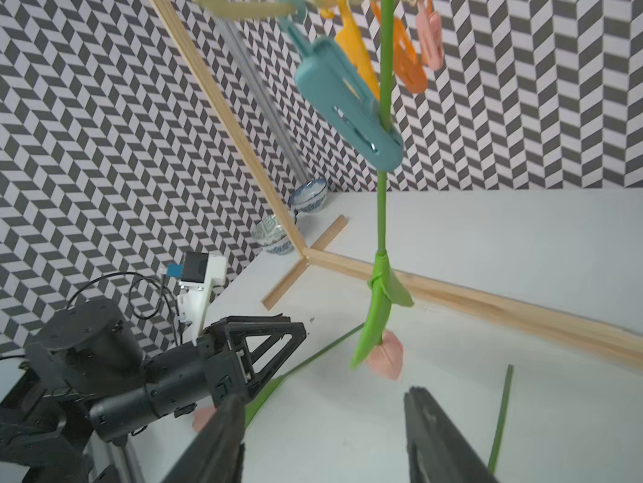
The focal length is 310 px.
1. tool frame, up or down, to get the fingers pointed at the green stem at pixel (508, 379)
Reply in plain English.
In gripper coordinates, pointing straight at the green stem at pixel (508, 379) requires the gripper to move down.
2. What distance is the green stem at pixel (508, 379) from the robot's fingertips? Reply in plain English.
From the fingertips, the distance to the green stem at pixel (508, 379) comes to 34.2 cm.
